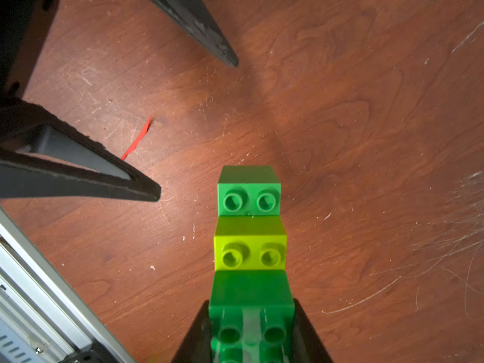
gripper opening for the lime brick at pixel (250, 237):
0.032 m
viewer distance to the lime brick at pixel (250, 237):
0.094 m
